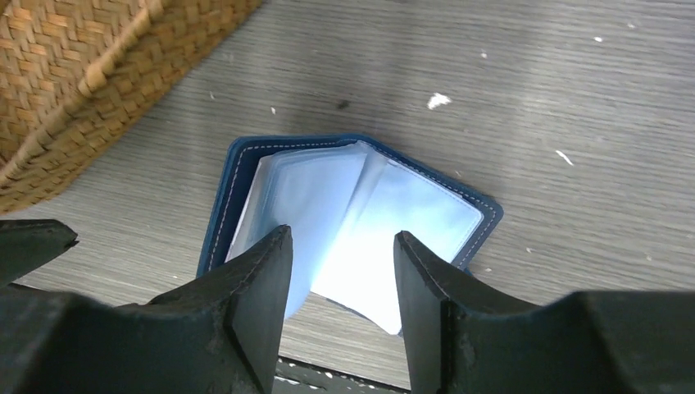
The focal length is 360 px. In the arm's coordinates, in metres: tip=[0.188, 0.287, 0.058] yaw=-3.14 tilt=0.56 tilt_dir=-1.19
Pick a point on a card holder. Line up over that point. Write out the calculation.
Card holder: at (352, 205)
Where the gripper would land: (362, 201)
Gap right in the image ≈ -0.005 m
Gap up in the image ≈ -0.002 m
Image right, in the arm's axes = (cos(yaw), sin(yaw)) = (cos(-3.14), sin(-3.14)) = (-1.000, -0.002)
Image up, in the arm's axes = (-sin(yaw), cos(yaw)) = (0.002, -1.000)
Move = gap right × image right + gap up × image up = -0.005 × (-1.000, -0.002) + (-0.002) × (0.002, -1.000) = (0.005, 0.002) m
Goal = tip + move = (0.188, 0.287) + (0.005, 0.002) = (0.193, 0.289) m
Length of the move = √(0.005² + 0.002²) = 0.005 m
Lined up already (within 0.02 m)? 0.005 < 0.02, so yes
